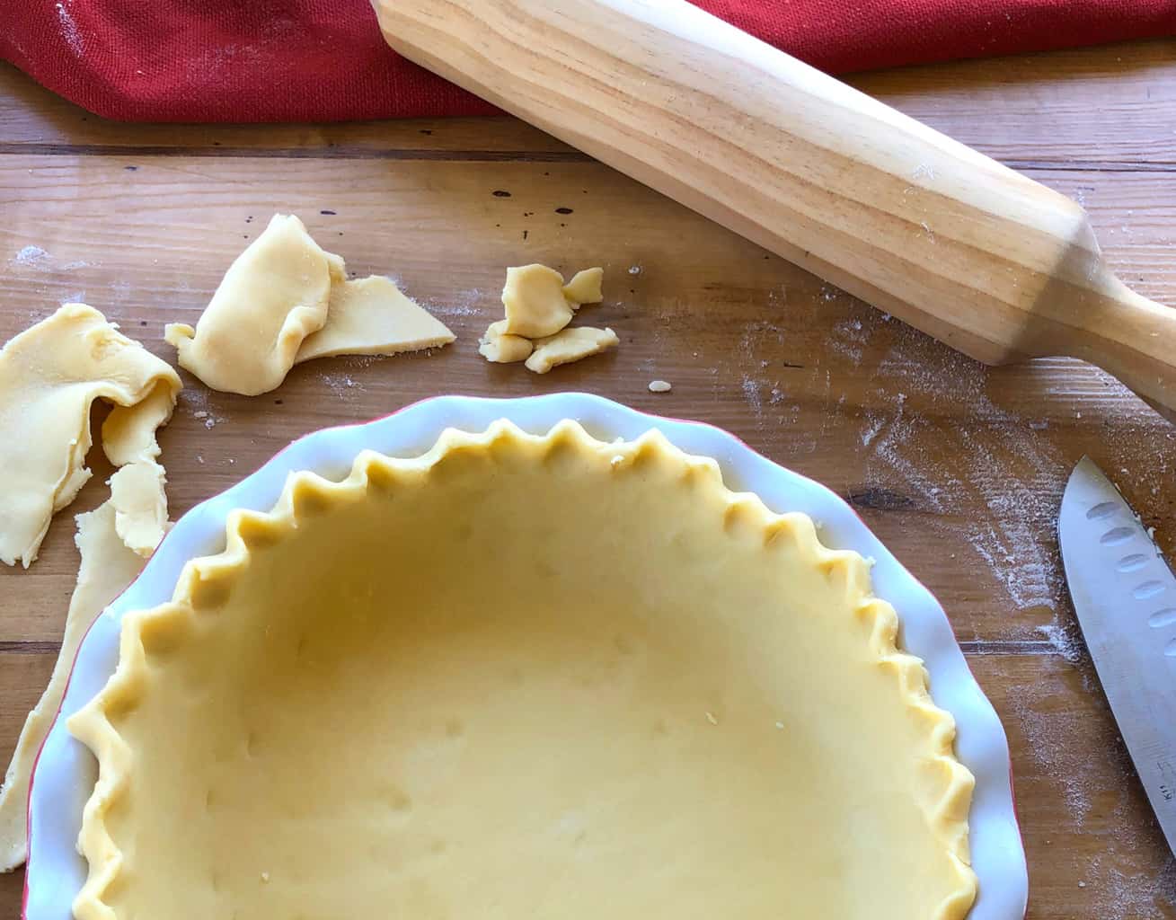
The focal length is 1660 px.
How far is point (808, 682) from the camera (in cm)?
42.9
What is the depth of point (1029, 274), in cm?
45.3
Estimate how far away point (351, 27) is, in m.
0.503
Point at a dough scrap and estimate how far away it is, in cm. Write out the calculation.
Pixel: (260, 311)
Edge pixels: (204, 381), (314, 243)
Size in pixels = √((314 − 204)² + (381 − 243)²) = 176 px
Actual size ≈ 5.0 cm
Depth = focal length × actual size ÷ size in pixels = 1660 × 5.0 ÷ 176 = 47.2 cm
